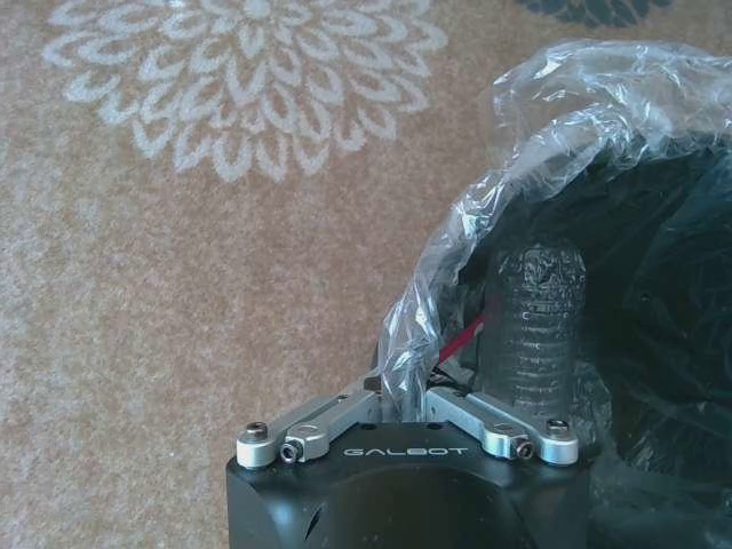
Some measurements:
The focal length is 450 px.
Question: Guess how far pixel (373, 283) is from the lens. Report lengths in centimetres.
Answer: 46.0 centimetres.

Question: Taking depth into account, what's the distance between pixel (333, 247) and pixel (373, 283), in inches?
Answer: 2.2 inches.

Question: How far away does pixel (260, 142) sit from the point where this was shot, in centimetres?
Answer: 47.7 centimetres.

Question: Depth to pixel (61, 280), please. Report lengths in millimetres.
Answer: 413 millimetres.

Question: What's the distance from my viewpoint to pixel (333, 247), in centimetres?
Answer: 46.2 centimetres.

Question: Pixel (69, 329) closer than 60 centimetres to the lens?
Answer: Yes.

